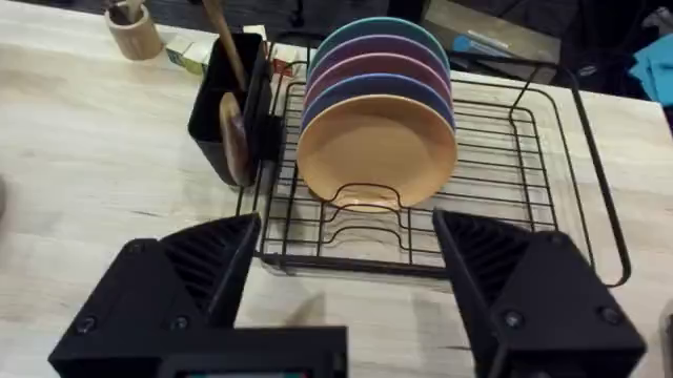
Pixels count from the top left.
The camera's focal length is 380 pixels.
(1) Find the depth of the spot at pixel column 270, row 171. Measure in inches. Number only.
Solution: 20.0
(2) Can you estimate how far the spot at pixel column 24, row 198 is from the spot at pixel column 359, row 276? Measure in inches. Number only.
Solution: 16.3
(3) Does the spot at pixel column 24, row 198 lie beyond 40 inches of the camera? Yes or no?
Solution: No
